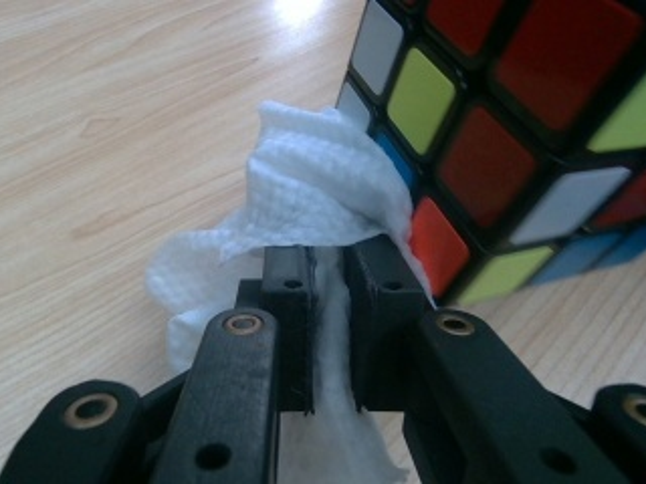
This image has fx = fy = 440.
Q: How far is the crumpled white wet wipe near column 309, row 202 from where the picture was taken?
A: The crumpled white wet wipe near column 309, row 202 sits about 9.2 cm away.
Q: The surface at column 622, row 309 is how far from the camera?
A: It's roughly 18.2 cm from the lens.
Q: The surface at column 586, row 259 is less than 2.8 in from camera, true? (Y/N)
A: N
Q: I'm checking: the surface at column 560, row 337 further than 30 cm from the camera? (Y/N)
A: N
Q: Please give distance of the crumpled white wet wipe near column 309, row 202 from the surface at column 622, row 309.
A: Around 15.3 cm.
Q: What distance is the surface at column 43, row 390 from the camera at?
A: Around 13.3 cm.
